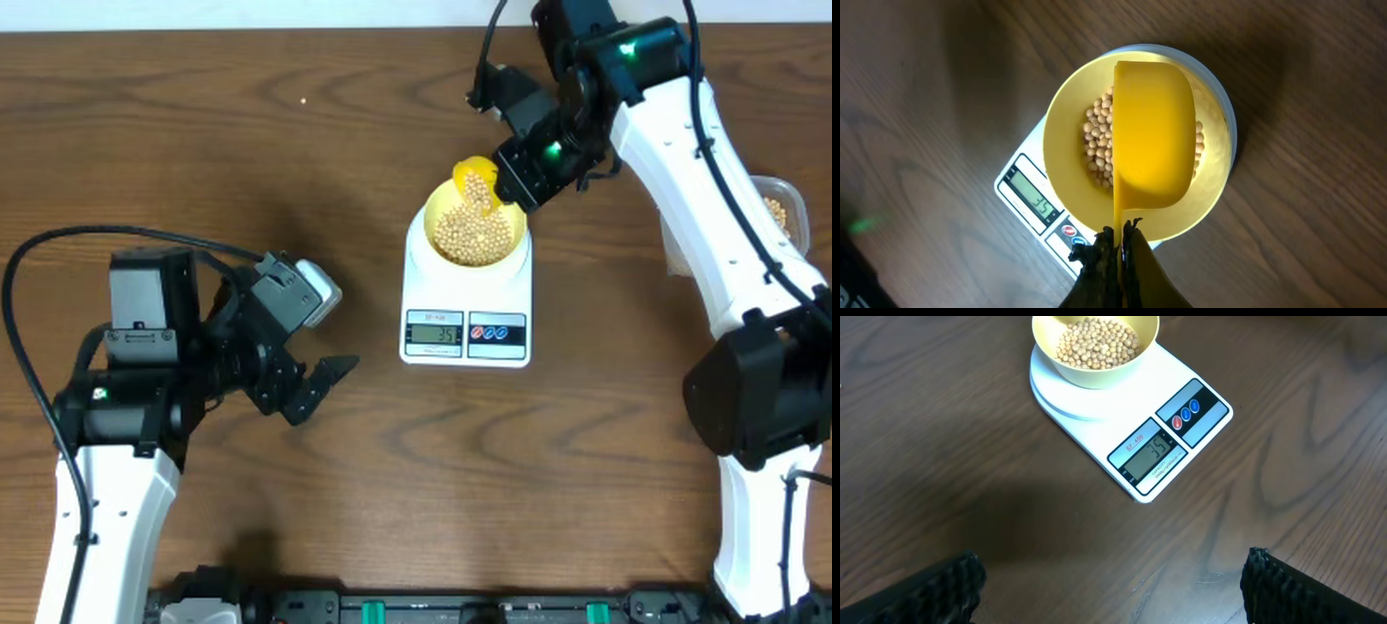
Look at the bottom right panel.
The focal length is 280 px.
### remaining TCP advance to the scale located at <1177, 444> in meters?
0.200

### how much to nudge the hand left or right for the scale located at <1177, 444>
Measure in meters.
0.065 to the right

